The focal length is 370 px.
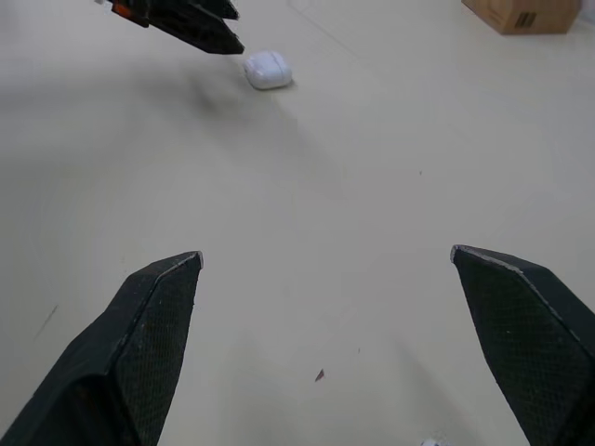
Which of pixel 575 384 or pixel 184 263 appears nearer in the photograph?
pixel 575 384

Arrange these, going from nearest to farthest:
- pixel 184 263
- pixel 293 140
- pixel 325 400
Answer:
1. pixel 184 263
2. pixel 325 400
3. pixel 293 140

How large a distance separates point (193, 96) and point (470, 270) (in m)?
0.334

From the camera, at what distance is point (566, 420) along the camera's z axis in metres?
0.061

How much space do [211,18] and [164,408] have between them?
298 mm

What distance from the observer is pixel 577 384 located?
59 millimetres

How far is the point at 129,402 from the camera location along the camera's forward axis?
61 millimetres

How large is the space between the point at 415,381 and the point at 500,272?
0.348 ft

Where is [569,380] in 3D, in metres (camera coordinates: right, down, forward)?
(0.045, 0.026, 0.060)

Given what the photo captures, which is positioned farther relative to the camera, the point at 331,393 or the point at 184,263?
the point at 331,393

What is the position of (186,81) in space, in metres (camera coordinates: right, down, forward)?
(-0.117, -0.149, 0.376)

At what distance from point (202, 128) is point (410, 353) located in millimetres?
253

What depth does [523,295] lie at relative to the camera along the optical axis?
0.236ft

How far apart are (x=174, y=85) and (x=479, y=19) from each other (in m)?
0.464

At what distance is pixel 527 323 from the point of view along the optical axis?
0.071 meters

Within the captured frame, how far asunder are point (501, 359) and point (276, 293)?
0.144 m

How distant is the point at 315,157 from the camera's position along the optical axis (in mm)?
306

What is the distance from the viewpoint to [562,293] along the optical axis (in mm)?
69

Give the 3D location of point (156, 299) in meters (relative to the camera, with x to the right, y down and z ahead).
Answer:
(-0.028, 0.015, 0.072)

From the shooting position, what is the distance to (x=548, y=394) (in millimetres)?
65

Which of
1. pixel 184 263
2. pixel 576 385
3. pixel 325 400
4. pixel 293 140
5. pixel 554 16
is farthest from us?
pixel 554 16

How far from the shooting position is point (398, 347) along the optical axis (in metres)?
0.182

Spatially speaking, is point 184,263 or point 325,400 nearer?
point 184,263
